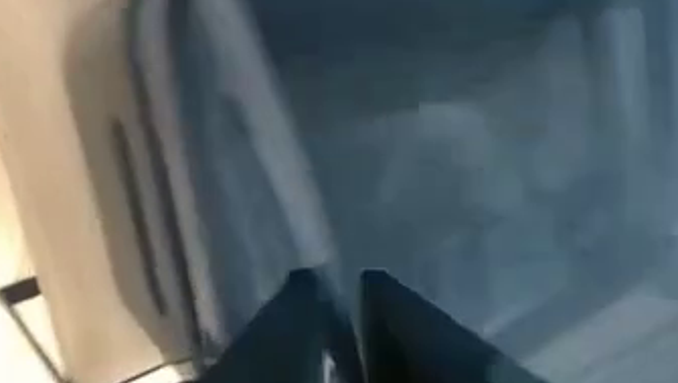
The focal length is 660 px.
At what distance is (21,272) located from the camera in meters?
0.350

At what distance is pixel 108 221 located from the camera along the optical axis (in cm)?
22.7

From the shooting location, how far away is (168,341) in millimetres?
244

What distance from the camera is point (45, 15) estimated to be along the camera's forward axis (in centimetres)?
20.7

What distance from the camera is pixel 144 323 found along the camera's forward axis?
240mm

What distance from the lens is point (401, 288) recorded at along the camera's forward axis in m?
0.097

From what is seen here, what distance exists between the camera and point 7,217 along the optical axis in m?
0.342

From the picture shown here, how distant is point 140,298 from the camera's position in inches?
9.37
